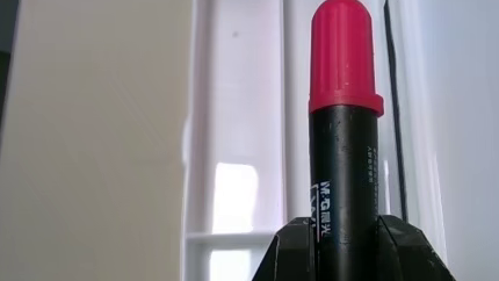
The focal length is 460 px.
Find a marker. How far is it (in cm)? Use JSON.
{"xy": [345, 102], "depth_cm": 12.1}
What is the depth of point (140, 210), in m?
0.178
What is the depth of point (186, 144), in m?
0.186
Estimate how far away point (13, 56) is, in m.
0.196
